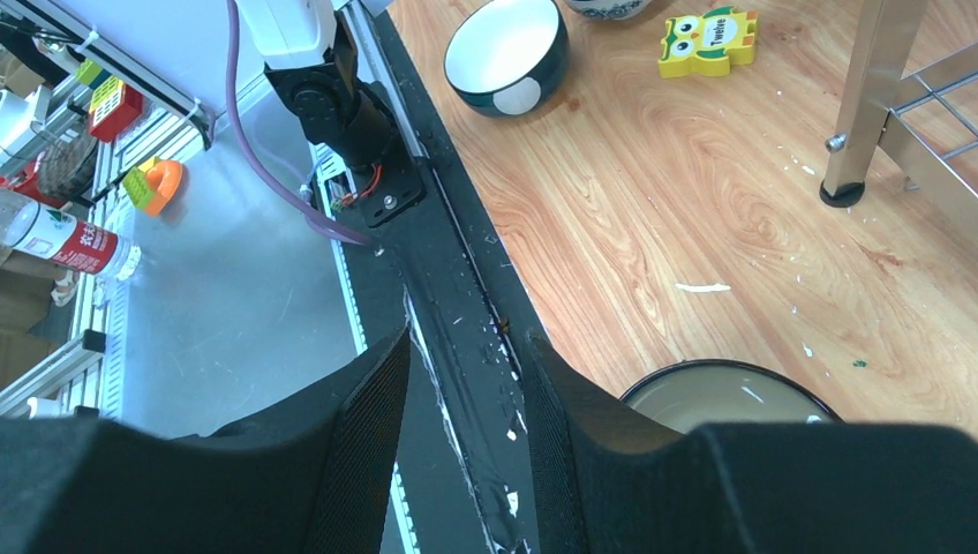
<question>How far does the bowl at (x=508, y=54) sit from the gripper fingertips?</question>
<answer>0.391 metres</answer>
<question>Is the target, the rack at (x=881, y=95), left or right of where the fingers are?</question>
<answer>right</answer>
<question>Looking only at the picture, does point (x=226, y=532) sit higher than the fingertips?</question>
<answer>no</answer>
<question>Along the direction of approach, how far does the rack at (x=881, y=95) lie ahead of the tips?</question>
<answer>0.141 metres</answer>
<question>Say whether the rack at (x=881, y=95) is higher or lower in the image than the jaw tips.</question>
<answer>higher</answer>
